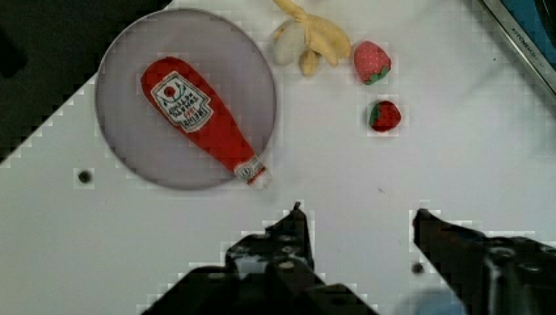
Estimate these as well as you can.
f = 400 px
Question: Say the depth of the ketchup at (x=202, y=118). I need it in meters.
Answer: 0.495 meters

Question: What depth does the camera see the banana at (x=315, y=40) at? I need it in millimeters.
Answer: 524 millimeters

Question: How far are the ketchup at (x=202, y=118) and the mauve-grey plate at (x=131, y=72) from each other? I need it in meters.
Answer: 0.108 meters

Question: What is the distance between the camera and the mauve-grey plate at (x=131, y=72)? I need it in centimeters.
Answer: 50.5 centimeters

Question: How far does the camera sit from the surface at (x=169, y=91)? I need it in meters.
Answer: 0.487 meters

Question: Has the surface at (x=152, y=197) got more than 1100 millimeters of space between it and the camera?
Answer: Nope

